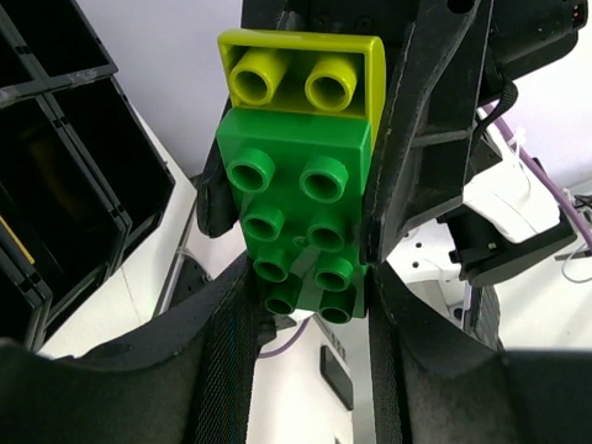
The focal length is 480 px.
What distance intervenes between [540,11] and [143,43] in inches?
22.97

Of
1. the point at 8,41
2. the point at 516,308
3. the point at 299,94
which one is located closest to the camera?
the point at 299,94

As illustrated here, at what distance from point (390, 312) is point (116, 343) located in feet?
0.17

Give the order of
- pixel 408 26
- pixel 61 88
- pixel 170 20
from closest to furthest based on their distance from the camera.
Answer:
pixel 408 26 < pixel 61 88 < pixel 170 20

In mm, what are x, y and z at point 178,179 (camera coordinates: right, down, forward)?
(-174, -64, 732)

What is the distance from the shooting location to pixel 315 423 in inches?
34.30

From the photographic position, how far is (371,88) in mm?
94

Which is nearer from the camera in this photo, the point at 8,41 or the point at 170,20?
the point at 8,41

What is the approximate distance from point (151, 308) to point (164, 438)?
533 millimetres

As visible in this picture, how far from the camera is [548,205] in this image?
0.42 m

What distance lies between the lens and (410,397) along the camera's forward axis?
63 millimetres

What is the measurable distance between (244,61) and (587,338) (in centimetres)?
137.5

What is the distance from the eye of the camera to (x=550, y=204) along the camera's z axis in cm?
42.3

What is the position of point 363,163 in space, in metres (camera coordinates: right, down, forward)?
(0.014, -0.012, 0.098)

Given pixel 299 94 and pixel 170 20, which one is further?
pixel 170 20

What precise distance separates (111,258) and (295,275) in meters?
0.37

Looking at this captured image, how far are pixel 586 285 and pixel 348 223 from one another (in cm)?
118.9

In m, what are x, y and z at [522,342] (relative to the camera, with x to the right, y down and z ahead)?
(0.580, 0.308, 1.203)

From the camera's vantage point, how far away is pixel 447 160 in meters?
0.16

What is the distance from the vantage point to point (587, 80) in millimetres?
676

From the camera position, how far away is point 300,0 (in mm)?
144

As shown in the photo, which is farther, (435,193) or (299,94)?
(435,193)

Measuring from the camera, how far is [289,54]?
0.319 ft
